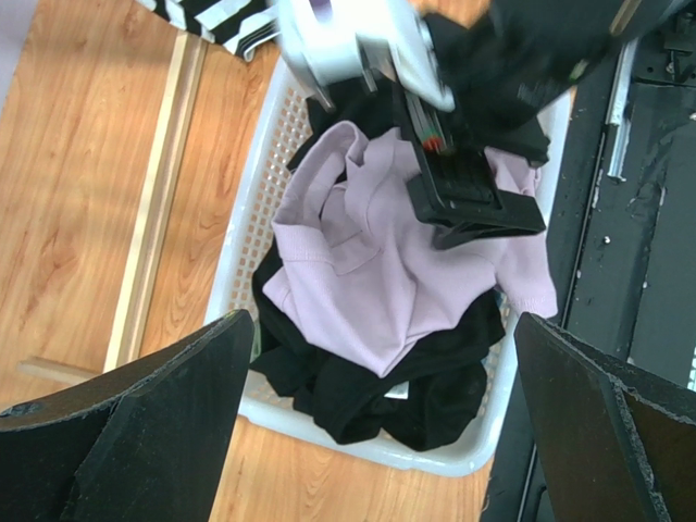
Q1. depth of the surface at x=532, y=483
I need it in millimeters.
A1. 436 mm

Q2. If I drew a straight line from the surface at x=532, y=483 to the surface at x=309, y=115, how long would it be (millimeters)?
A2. 418 mm

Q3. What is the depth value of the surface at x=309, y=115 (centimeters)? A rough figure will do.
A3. 47 cm

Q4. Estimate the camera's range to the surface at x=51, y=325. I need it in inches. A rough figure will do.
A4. 23 in

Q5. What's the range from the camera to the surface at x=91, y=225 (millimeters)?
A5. 596 mm

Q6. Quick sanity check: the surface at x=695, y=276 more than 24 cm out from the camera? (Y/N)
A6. Y

